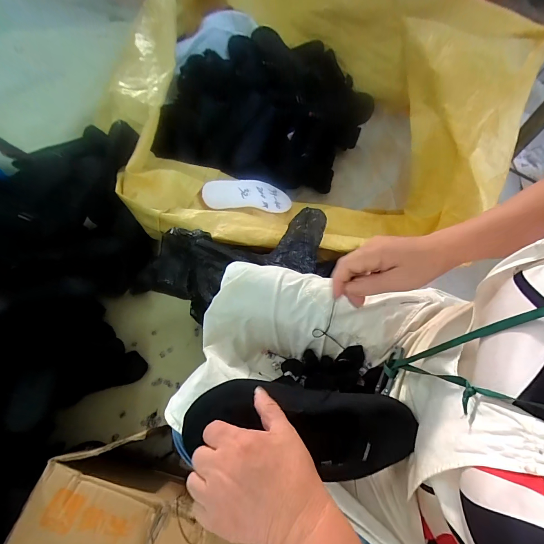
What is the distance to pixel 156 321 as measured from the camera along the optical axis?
34.56 inches

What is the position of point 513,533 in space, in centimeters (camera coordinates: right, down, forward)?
(13.2, 14.3, 16.9)

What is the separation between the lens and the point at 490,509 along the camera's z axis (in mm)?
184

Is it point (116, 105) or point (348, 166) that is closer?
point (116, 105)

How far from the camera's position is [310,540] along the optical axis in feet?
0.77

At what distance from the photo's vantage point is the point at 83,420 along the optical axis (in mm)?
737

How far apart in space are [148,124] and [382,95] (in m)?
0.85

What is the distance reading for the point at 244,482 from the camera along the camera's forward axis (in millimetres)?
255

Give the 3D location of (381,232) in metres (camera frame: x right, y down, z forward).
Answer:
(0.312, -0.112, 0.883)

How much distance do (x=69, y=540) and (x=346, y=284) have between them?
0.52 m

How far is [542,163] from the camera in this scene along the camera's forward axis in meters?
1.26

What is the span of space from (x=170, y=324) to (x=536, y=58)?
3.602ft

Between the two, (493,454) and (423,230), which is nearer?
(493,454)

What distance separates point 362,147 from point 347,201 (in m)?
0.25

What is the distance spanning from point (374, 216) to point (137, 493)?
0.81m

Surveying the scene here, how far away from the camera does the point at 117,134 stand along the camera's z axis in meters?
0.76

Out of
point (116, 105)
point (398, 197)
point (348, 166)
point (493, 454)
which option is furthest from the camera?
point (348, 166)

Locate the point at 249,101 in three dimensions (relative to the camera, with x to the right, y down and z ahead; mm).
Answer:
(-70, -527, 962)

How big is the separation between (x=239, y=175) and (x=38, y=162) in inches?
25.13

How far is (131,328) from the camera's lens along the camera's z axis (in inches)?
34.14

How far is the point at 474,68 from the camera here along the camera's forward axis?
0.84m

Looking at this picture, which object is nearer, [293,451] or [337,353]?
[293,451]

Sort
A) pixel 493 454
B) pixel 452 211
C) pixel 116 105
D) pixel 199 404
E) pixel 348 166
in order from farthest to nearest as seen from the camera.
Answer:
pixel 348 166 → pixel 116 105 → pixel 452 211 → pixel 199 404 → pixel 493 454
